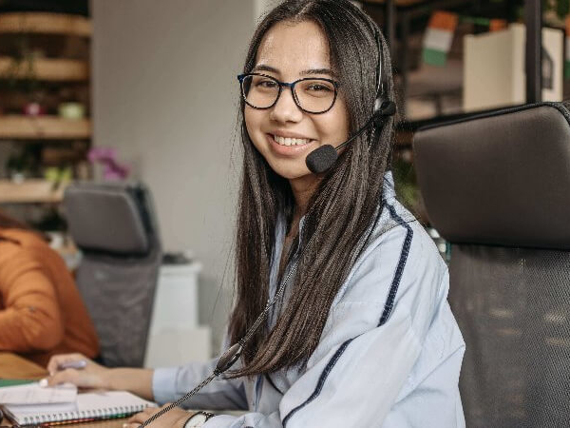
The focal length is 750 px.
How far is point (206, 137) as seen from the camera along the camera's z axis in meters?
3.45

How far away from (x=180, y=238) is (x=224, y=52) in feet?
3.15

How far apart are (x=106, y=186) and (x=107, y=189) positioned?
22 mm

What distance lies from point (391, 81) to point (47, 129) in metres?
3.73

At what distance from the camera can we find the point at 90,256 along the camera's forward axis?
225 centimetres

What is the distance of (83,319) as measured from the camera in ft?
6.57

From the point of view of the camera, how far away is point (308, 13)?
0.99 m

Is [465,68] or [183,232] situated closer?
[465,68]

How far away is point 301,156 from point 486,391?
1.45ft

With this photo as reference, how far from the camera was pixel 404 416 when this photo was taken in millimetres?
907

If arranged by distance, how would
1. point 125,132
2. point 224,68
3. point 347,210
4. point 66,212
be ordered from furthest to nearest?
point 125,132 → point 224,68 → point 66,212 → point 347,210

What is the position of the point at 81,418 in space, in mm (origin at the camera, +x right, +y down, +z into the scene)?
(-321, 321, 1167)

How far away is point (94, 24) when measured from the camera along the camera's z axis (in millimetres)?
4539

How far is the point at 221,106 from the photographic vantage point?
10.8ft

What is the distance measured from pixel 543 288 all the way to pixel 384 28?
6.15 feet

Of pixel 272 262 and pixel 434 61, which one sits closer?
pixel 272 262

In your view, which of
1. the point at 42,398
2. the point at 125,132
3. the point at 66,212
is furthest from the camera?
the point at 125,132

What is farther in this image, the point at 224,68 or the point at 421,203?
the point at 224,68

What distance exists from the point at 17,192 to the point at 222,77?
169 centimetres

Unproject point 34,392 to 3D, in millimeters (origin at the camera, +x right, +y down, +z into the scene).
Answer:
(-432, 307, 1275)

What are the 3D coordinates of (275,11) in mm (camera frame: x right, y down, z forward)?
(-14, -279, 1036)

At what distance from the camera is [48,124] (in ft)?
14.5

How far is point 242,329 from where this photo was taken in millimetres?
1125
